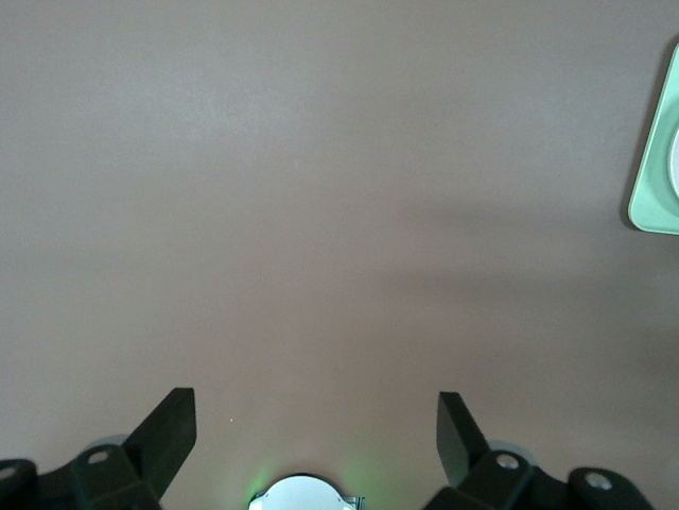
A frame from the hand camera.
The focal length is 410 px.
Q: Which of point (397,49) or point (611,461) is the shorter distance from the camera?
A: Point (397,49).
Q: Checking: how far is point (324,373) from my camera right now?
A: Approximately 26 inches.
Q: Could you estimate how far point (466,377) is from the camera?
A: Approximately 26 inches.
Q: So how far away from us is the tray at (648,202) in this picture?
A: Approximately 23 inches.
Q: In terms of depth, which comes first from the camera: point (104,426) or point (570,55)?
A: Point (570,55).
